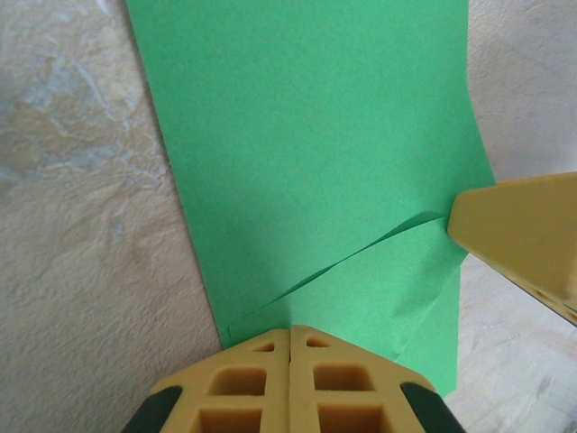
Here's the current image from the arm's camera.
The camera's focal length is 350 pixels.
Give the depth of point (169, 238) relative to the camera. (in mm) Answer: 69 millimeters
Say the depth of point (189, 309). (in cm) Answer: 7.6 centimeters
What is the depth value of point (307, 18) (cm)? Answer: 7.4 centimeters
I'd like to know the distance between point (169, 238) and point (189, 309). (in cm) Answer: 1.7 centimeters
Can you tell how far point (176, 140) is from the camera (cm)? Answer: 6.5 centimeters
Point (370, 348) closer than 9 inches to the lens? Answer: yes
